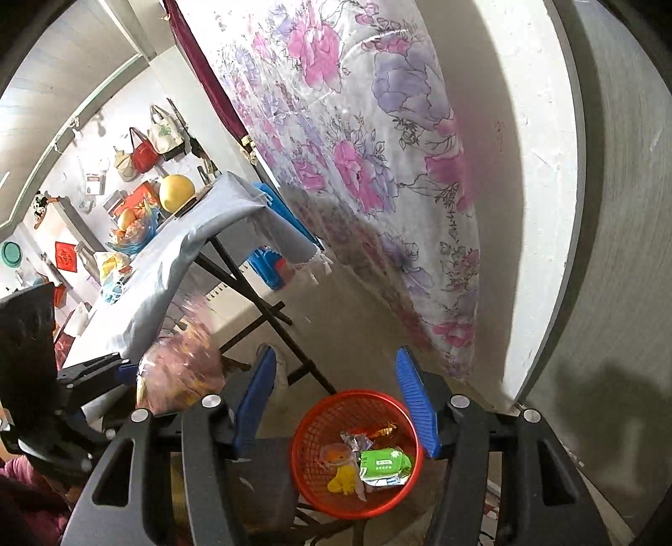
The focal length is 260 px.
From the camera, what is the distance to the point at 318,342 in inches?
42.76

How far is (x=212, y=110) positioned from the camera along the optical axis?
6.142ft

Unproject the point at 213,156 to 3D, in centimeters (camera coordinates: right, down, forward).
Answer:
(-125.8, -129.2, 214.4)

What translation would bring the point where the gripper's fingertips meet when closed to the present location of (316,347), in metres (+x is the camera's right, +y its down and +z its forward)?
(-0.092, 0.227, 0.937)

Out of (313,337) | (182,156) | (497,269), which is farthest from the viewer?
(182,156)

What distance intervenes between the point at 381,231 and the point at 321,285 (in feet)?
3.337

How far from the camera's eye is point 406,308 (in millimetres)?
402

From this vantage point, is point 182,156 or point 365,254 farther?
point 182,156

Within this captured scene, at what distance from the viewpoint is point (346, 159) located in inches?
11.39

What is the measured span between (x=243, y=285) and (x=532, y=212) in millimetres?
768

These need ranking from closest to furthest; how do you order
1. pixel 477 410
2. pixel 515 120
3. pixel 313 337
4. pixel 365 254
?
pixel 477 410, pixel 515 120, pixel 365 254, pixel 313 337

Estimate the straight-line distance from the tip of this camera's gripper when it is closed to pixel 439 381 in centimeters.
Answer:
5.4

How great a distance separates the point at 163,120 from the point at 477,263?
2.916 metres

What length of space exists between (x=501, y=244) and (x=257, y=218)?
0.967 feet

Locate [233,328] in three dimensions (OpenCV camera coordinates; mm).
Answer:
(-591, 244, 1357)

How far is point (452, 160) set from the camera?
0.546ft

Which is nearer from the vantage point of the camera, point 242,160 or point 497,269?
point 497,269

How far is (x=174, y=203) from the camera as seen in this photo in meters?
0.699

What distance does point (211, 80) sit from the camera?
1.979 feet

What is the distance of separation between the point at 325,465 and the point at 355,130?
48.0cm

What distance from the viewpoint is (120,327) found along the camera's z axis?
0.873 ft

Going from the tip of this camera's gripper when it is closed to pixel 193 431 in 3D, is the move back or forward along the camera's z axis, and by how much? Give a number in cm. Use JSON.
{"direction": "back", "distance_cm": 7.1}

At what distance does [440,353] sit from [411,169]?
303 mm

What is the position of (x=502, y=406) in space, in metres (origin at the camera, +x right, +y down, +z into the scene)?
(0.435, 0.321, 0.530)

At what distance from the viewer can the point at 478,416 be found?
0.067m

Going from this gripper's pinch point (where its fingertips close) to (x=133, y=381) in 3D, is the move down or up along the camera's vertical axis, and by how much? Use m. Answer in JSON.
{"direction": "down", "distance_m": 0.044}

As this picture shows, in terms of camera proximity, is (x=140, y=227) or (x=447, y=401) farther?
(x=140, y=227)
